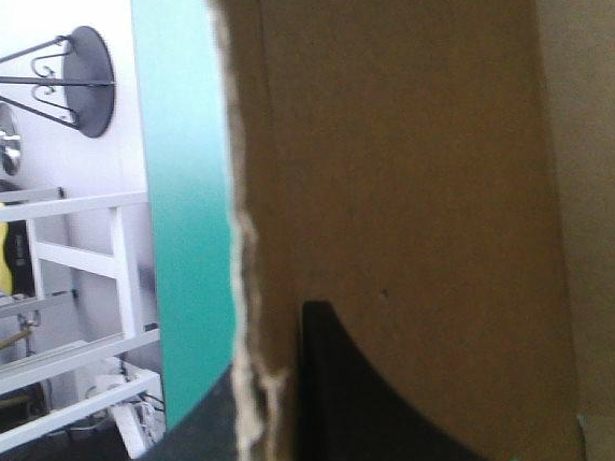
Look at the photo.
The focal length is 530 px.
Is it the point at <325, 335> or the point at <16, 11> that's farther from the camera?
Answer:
The point at <16, 11>.
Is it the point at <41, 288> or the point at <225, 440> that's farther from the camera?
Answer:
The point at <41, 288>.
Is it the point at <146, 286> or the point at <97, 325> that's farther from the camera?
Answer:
The point at <97, 325>.
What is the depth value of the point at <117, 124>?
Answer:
Approximately 2.65 metres.
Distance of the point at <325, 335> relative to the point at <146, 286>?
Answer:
Approximately 2.69 metres.
